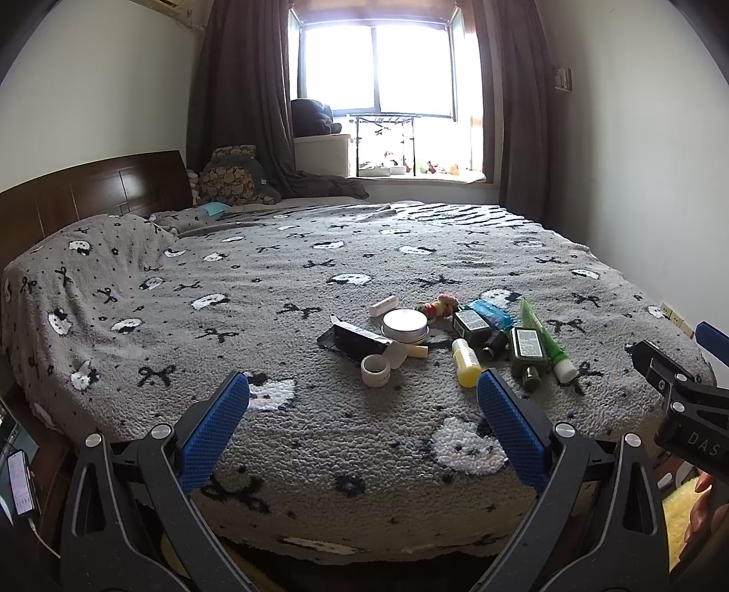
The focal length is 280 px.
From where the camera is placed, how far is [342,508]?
0.682 ft

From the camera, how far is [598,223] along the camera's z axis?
1.24m

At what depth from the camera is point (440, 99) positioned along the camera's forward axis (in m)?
2.06

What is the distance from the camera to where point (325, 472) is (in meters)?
0.23

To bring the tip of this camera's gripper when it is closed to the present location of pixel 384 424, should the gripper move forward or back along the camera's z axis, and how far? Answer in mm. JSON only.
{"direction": "forward", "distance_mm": 139}

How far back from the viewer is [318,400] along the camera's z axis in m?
0.30

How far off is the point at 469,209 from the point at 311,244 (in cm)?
90.4

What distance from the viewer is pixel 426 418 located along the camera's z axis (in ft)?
0.89

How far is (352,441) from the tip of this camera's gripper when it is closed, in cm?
17.0

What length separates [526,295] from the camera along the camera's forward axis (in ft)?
1.64

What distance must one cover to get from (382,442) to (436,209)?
4.176ft

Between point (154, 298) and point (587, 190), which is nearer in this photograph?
point (154, 298)

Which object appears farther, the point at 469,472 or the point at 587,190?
the point at 587,190

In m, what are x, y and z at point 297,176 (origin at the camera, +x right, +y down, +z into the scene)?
(-0.442, -0.763, 1.682)

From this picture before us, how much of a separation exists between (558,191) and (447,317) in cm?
179.3

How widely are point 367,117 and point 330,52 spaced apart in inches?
36.97

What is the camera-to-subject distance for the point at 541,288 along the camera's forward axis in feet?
1.72

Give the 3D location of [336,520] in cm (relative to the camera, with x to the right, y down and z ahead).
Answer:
(-2.8, 22.1, 20.6)

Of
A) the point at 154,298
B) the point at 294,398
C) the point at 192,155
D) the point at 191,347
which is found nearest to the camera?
the point at 294,398

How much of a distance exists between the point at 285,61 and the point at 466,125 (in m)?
1.51

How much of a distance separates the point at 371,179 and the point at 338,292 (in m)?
1.40

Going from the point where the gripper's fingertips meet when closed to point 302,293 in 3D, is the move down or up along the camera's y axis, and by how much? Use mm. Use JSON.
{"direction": "up", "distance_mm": 34}

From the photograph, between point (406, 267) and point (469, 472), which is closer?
point (469, 472)

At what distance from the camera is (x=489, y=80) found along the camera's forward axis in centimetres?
139.4

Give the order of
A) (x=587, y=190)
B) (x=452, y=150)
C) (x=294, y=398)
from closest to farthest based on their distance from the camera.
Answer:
(x=294, y=398), (x=587, y=190), (x=452, y=150)

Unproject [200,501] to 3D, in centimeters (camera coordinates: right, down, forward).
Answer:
(-18.6, 23.4, 20.8)

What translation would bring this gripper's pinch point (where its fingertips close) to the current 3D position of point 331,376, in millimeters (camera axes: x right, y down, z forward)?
(-42, 69, 206)
